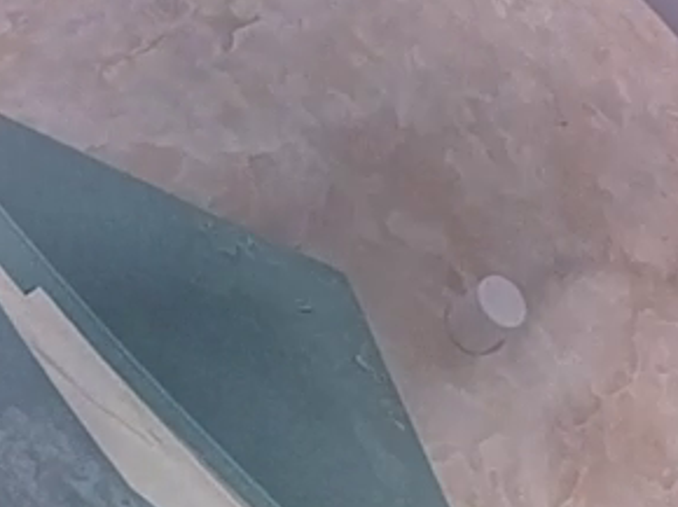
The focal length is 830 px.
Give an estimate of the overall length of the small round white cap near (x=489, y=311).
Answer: around 2.8 cm
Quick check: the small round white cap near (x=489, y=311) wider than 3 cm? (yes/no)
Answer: no
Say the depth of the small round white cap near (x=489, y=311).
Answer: around 26.8 cm
